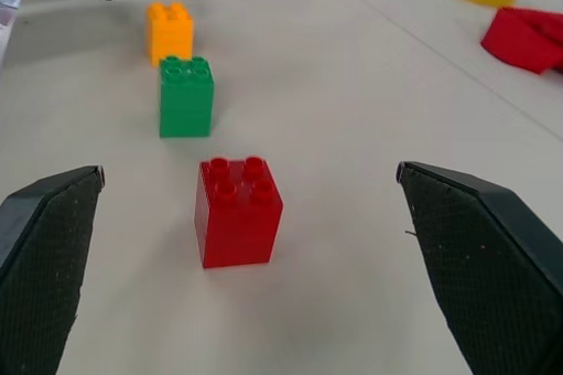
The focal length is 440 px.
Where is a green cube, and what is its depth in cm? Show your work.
Location: (185, 79)
Endpoints: (187, 61), (187, 136)
Span in the image = 136 − 61 = 75 px
Real span ≈ 4.7 cm
Distance = focal length × real span / span in the image = 440 × 4.7 / 75 = 27.6 cm
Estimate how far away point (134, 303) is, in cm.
17.9
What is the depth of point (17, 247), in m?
0.064
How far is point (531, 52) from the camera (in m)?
0.429
